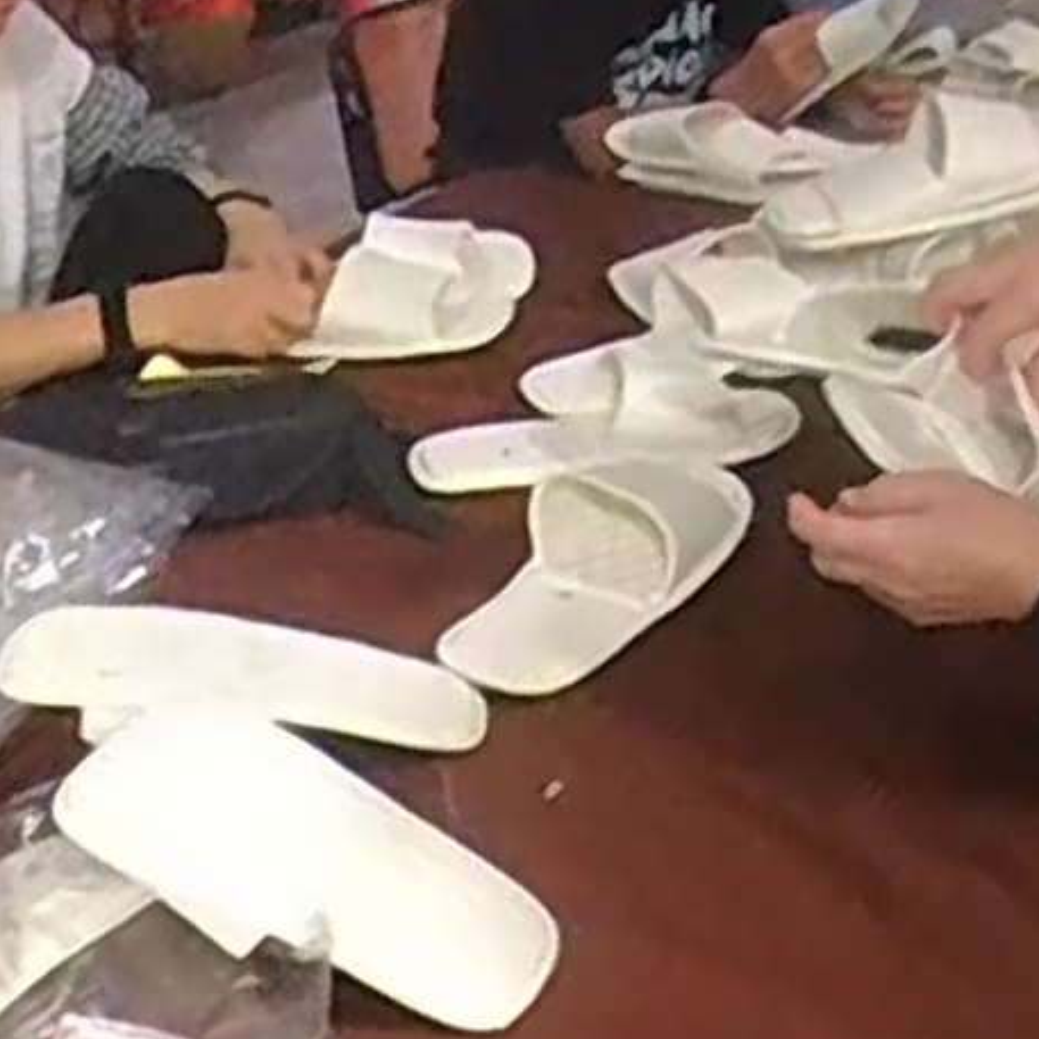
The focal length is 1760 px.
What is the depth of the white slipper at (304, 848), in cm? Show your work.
Edge pixels: (103, 740), (521, 1014)
Real size across the line of sight ≈ 22.1 cm
Apparent size = sqrt((521 - 103)^2 + (1014 - 740)^2) = 500 px
Depth = focal length * real size / apparent size = 1760 * 22.1 / 500 = 77.8 cm
